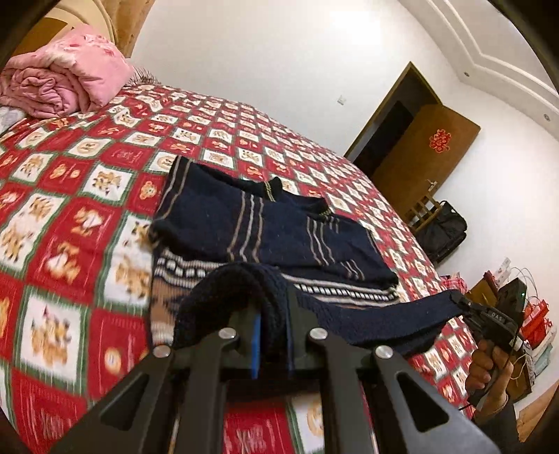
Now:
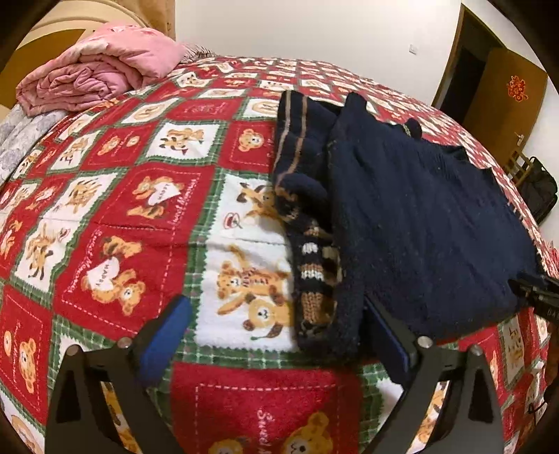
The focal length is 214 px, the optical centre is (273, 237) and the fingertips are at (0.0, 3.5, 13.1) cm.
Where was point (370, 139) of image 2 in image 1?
[225, 198]
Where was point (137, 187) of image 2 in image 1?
[77, 213]
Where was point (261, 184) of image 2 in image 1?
[147, 223]
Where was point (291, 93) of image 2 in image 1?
[181, 158]
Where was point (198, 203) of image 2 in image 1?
[111, 231]
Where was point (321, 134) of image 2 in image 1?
[193, 190]
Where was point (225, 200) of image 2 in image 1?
[125, 232]
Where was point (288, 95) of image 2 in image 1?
[178, 160]
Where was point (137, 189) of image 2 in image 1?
[77, 214]
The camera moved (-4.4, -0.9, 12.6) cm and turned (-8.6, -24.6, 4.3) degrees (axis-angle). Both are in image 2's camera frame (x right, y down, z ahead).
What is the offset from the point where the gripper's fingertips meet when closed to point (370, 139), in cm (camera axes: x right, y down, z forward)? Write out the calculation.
Match in image 1: (225, 198)
Lens distortion: too large to triangulate
Depth by eye ≈ 19.6 cm
Right of the camera ≈ 10.5 cm
Down from the camera ≈ -10.5 cm
Offset = (right, down, depth) - fingertips = (10.5, -10.5, 19.6) - (0.0, 3.5, 13.1) = (10.5, -14.0, 6.5) cm
Would closing now pinch that exact spot? no
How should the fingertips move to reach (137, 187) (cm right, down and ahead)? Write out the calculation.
Match in image 1: (77, 213)
Lens distortion: too large to triangulate
Depth by eye ≈ 15.7 cm
Right of the camera ≈ -12.0 cm
Down from the camera ≈ -4.4 cm
Offset = (right, down, depth) - fingertips = (-12.0, -4.4, 15.7) - (0.0, 3.5, 13.1) = (-12.0, -7.9, 2.6) cm
Would closing now pinch that exact spot? no
